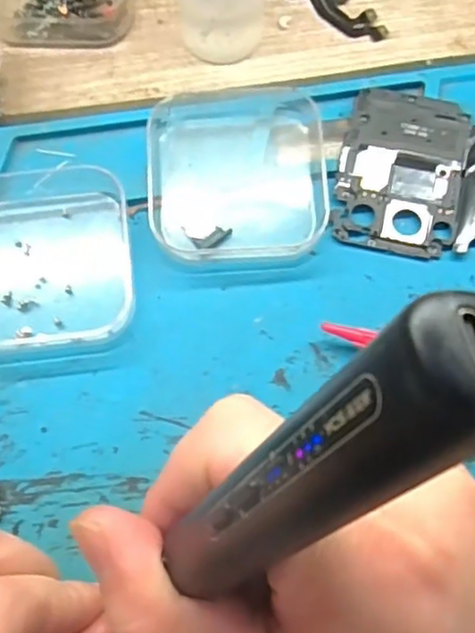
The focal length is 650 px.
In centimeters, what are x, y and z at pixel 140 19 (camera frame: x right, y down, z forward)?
(-4.2, -13.0, 28.5)

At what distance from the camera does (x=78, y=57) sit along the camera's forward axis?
27.9 cm

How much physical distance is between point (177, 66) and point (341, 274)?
119 millimetres

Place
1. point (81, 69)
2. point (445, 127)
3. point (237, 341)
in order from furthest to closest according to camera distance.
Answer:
1. point (81, 69)
2. point (445, 127)
3. point (237, 341)

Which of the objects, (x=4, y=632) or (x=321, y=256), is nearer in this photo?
(x=4, y=632)

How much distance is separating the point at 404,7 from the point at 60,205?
0.567ft

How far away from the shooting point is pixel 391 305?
0.229m

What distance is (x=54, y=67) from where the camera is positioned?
0.278 m

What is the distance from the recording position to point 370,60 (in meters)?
0.276

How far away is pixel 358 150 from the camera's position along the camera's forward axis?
9.71 inches

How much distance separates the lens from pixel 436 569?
11.9 centimetres

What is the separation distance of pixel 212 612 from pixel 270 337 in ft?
0.345

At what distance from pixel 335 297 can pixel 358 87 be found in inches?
3.43

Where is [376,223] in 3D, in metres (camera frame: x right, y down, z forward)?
(0.050, -0.034, 0.237)

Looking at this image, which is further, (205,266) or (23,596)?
(205,266)

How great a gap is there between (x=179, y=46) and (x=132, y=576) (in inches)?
8.77

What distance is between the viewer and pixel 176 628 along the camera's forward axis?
0.134m

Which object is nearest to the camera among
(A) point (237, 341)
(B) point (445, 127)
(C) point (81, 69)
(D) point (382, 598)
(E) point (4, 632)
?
(D) point (382, 598)

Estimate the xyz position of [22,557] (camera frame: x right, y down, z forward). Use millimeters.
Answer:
(-56, 63, 170)

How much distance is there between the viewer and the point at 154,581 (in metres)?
0.135

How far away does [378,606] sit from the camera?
4.60 inches

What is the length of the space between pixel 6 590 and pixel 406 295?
0.512ft
